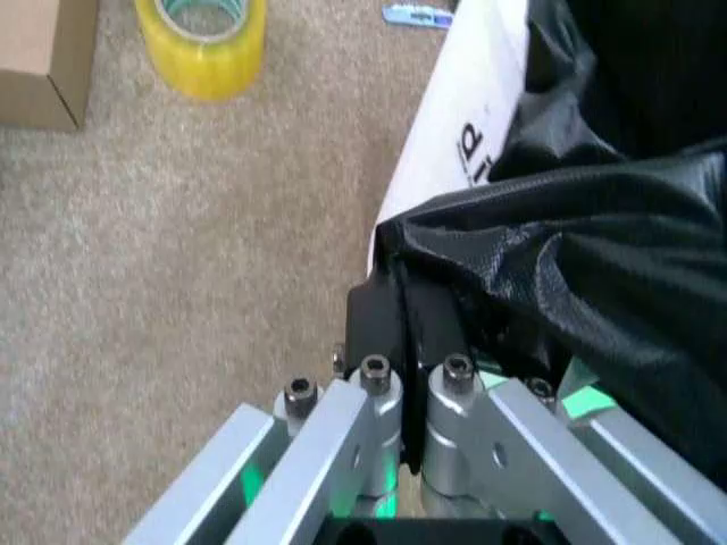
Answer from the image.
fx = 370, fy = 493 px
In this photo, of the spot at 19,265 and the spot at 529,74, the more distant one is the spot at 19,265.
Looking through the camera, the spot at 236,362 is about 32 cm away.
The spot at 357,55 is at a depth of 45 cm.
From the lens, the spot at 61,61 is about 30 cm away.
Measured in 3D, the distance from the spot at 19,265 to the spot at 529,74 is 38 cm.
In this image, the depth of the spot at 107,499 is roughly 27 cm.
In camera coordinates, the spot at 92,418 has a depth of 28 cm.
